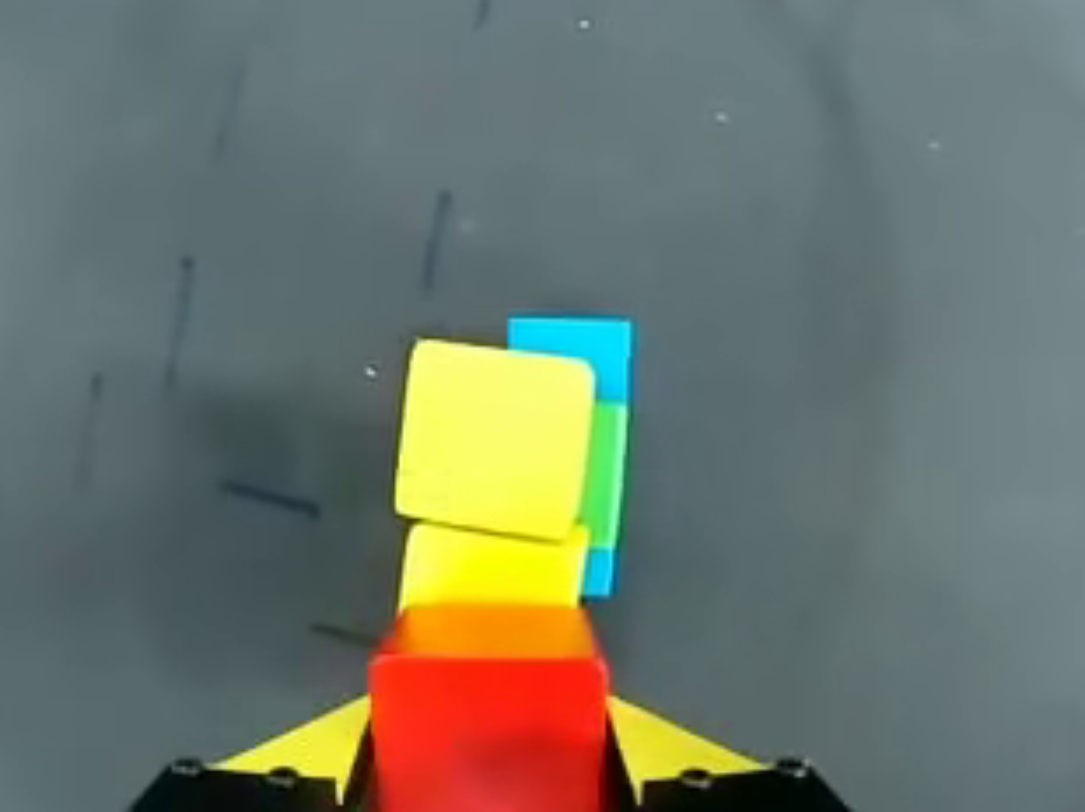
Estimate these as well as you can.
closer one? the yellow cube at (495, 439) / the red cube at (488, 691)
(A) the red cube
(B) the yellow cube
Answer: (A) the red cube
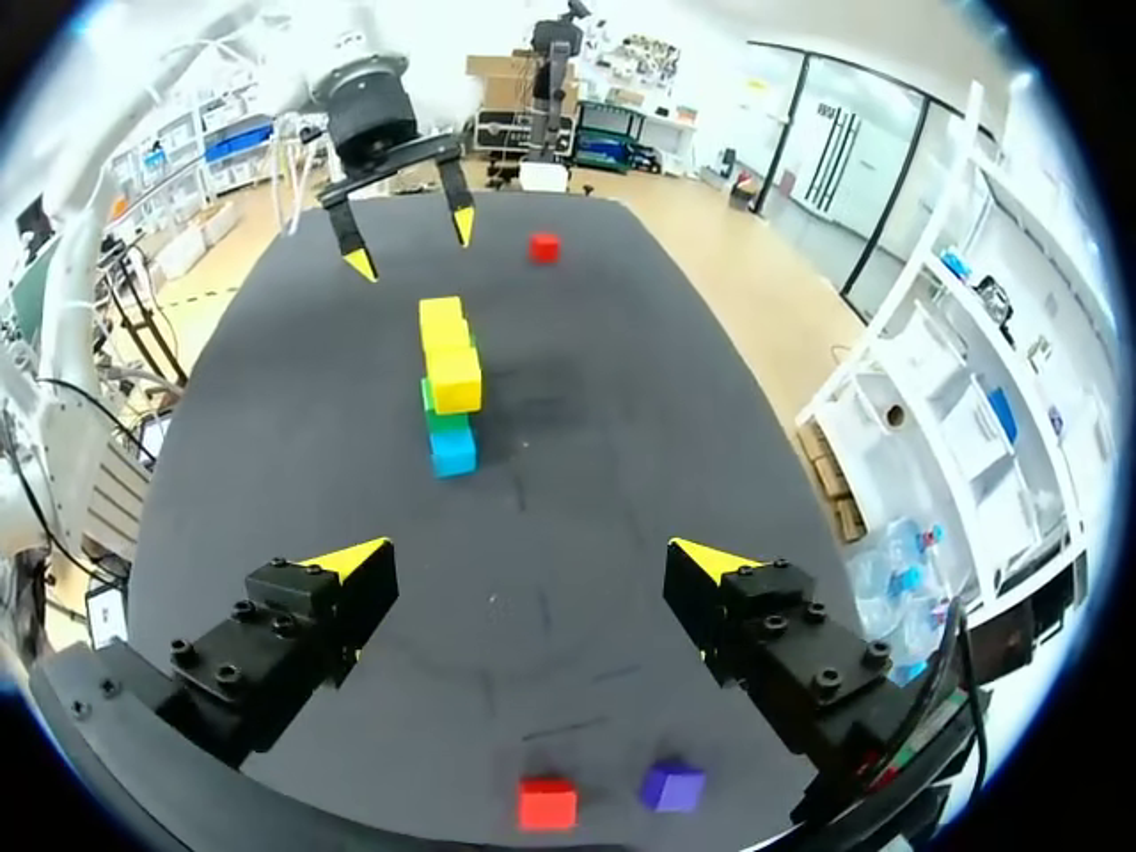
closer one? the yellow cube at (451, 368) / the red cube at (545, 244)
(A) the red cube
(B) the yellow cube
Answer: (B) the yellow cube
